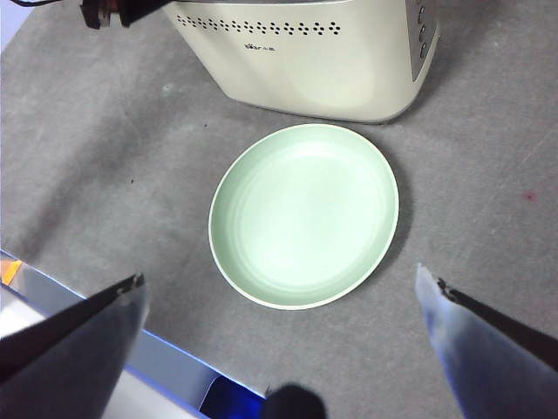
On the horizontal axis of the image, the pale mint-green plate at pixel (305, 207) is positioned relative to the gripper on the right.
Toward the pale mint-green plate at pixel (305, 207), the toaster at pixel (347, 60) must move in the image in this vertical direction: down.
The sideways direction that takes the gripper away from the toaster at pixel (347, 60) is left.
